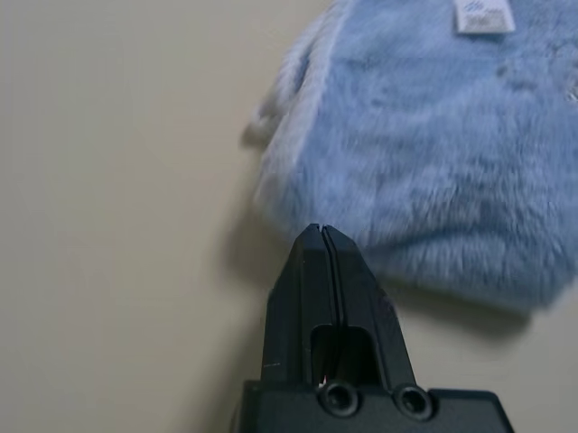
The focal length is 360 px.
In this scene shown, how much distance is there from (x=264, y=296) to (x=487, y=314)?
8.8cm

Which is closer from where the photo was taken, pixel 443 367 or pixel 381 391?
pixel 381 391

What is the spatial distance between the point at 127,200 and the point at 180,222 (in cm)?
2.5

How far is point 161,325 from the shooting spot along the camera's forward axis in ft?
0.432

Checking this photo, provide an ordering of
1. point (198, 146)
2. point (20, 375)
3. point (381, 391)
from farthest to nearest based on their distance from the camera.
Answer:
point (198, 146) → point (20, 375) → point (381, 391)

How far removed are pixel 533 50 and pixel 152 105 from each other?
0.606ft

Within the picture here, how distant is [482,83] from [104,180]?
6.83 inches

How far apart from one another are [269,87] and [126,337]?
0.444 ft

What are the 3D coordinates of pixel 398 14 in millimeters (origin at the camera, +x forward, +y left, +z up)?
(184, -58, 108)

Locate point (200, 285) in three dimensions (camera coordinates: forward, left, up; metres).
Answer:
(0.139, 0.035, -0.026)

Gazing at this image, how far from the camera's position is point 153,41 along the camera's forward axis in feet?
0.660

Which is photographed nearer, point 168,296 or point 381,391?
point 381,391

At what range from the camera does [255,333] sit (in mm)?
131

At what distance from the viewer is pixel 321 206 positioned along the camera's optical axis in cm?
13.4

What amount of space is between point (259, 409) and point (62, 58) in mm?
216

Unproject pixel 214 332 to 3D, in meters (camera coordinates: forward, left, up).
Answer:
(0.131, 0.028, -0.042)

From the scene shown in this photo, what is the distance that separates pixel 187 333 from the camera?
131 millimetres

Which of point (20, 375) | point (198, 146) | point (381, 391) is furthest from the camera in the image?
point (198, 146)

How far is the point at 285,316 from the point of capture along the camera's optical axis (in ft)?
0.276

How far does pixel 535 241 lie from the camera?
0.123 meters

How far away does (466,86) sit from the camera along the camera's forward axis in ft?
0.515

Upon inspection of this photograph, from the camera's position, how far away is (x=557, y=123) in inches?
5.45
